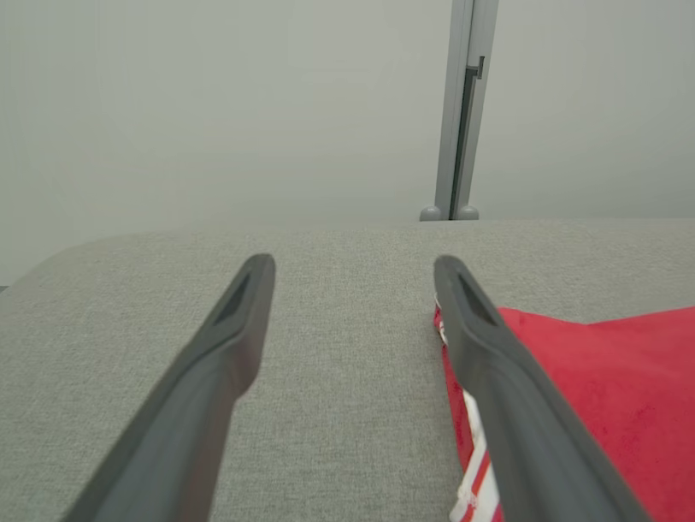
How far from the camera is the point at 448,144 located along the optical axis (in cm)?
73.1

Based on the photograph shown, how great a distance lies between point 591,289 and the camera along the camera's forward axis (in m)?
0.341

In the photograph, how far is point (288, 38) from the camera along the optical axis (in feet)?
2.130

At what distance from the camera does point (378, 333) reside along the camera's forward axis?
1.011 ft

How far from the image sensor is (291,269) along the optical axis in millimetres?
392

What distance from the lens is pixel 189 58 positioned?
0.677 m

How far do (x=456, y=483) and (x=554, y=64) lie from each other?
67.3cm

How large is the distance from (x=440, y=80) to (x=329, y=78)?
18.4 cm

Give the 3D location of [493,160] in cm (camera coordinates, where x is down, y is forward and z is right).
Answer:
(-18.5, 74.6, 26.8)

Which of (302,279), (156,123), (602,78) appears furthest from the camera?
(156,123)

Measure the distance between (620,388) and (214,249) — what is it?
0.367 meters

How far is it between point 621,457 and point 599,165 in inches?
27.06

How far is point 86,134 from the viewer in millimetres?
759

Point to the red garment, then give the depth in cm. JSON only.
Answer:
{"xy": [674, 421], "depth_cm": 20.8}

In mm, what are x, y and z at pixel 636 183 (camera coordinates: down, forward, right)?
(-146, 750, 544)

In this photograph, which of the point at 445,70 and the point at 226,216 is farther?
the point at 226,216

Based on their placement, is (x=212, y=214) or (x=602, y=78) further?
(x=212, y=214)

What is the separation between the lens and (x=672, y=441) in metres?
0.201
